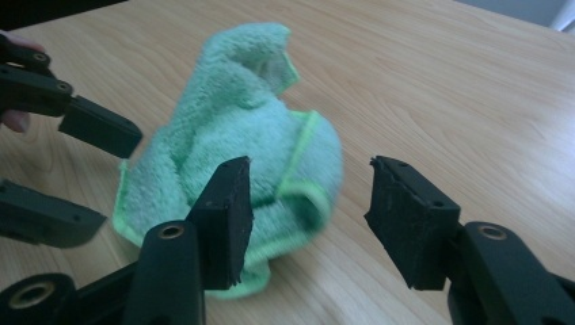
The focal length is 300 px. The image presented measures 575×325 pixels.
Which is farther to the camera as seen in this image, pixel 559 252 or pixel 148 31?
pixel 148 31

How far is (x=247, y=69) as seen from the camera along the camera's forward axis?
157 mm

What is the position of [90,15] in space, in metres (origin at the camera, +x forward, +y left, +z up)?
(0.369, 0.248, 0.185)

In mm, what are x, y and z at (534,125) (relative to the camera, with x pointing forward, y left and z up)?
(233, -198, 29)

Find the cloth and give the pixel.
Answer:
(238, 155)

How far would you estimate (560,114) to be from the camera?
24.2cm

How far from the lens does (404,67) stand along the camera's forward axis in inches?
11.38

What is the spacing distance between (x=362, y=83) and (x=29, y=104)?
23.9 cm

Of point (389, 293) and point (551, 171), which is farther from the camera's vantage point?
point (551, 171)

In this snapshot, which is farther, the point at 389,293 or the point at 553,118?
the point at 553,118

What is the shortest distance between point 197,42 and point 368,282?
0.292 m

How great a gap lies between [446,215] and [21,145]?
27.6 centimetres

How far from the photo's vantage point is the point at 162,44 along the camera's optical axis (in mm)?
318

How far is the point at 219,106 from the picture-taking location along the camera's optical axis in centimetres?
15.1

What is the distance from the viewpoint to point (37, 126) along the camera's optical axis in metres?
0.228

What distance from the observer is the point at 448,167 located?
202mm

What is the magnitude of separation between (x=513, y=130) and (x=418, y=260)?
0.706 ft

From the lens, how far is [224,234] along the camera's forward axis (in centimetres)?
7.1
